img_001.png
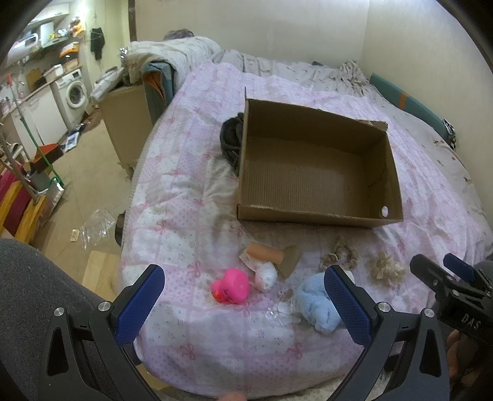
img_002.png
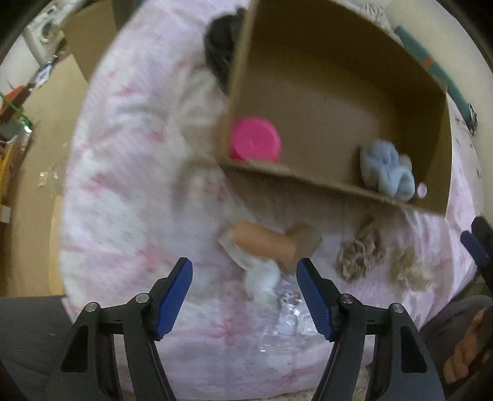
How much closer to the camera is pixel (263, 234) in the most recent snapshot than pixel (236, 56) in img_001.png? 26.9 inches
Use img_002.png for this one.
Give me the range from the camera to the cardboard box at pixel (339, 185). 4.2 inches
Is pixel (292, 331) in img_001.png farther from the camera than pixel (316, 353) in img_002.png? Yes
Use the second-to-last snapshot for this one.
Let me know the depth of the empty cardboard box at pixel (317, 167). 14.0 inches
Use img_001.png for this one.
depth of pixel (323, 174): 13.9 inches
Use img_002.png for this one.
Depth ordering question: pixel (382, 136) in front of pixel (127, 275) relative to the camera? No
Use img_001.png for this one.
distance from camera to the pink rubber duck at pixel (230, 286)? 8.2 inches
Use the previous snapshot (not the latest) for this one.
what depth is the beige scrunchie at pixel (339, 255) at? 10.4 inches
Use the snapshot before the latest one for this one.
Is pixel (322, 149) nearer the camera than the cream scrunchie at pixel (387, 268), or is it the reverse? The cream scrunchie at pixel (387, 268)
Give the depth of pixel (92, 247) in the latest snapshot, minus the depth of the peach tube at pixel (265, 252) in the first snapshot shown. -4.6 inches
